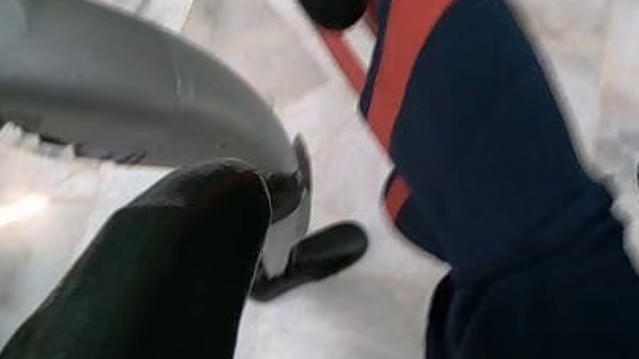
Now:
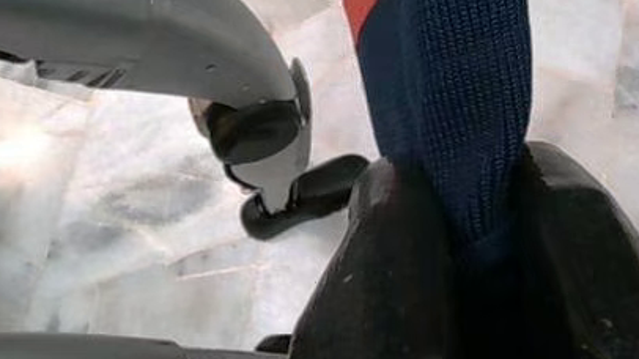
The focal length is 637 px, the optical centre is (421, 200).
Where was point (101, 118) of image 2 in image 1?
[110, 186]
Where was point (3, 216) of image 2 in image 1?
[11, 279]
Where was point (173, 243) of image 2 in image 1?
hidden
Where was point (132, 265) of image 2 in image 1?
hidden
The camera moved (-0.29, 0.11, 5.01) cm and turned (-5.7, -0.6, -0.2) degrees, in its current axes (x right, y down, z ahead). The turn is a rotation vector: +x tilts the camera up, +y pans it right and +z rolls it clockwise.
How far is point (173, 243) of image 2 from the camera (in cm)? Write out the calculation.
In image 1: hidden, so can't triangulate
Depth ≈ 87.2 cm
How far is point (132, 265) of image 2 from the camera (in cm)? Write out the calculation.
In image 1: hidden, so can't triangulate
Depth ≈ 87.3 cm
